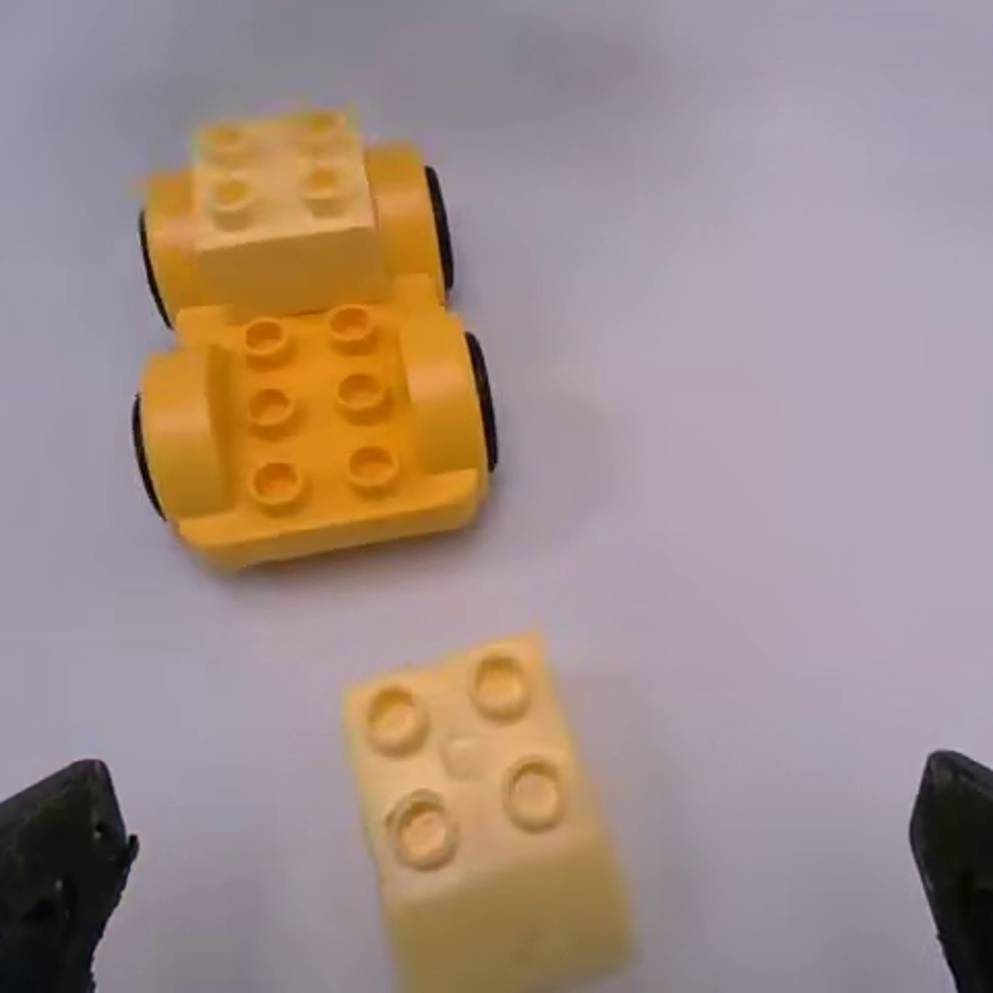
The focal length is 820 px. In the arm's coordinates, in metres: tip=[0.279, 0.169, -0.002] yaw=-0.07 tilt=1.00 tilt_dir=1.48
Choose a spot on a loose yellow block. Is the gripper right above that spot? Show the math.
Loose yellow block: at (497, 878)
Spot straight below the gripper: (516, 832)
Offset right in the picture ≈ -0.003 m
Offset up in the picture ≈ -0.006 m
Picture right, in the arm's axes = (cos(yaw), sin(yaw)) = (cos(-0.07), sin(-0.07)) = (0.998, -0.070)
Picture up, in the arm's axes = (-sin(yaw), cos(yaw)) = (0.070, 0.998)
Move = offset right × picture right + offset up × picture up = -0.003 × (0.998, -0.070) + (-0.006) × (0.070, 0.998) = (-0.003, -0.006) m
Goal = tip + move = (0.279, 0.169) + (-0.003, -0.006) = (0.276, 0.163) m
Distance to move = √((-0.003)² + (-0.006)²) = 0.007 m
Lined up (within 0.02 m)? 0.007 < 0.02, so yes
